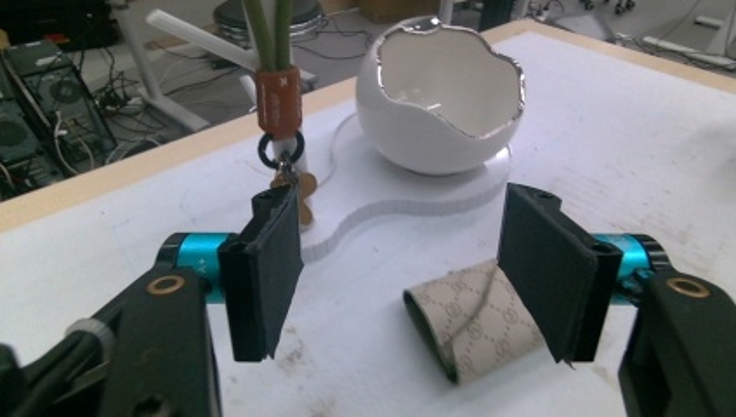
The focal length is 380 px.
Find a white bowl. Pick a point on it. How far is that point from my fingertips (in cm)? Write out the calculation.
Where the fingertips would meet: pixel (400, 233), depth ≈ 11.4 cm
White bowl: pixel (440, 87), depth ≈ 35.1 cm
Forward = object depth - fingertip depth = 35.1 - 11.4 = 23.7 cm
Right of the fingertips ≈ 5.7 cm
Down from the fingertips ≈ -12.0 cm
Distance = sqrt(forward^2 + right^2 + down^2) = sqrt(23.7^2 + 5.7^2 + (-12.0)^2) = 27.2 cm
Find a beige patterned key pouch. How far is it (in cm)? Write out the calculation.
Position in the image: (471, 317)
Edges: (450, 274), (496, 367)
Size in pixels = sqrt((496 - 450)^2 + (367 - 274)^2) = 104 px
Real size ≈ 5.9 cm
Distance from the camera = focal length * real size / size in pixels = 380 * 5.9 / 104 = 21.6 cm
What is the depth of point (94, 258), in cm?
27.3
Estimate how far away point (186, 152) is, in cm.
38.7
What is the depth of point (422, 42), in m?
0.308
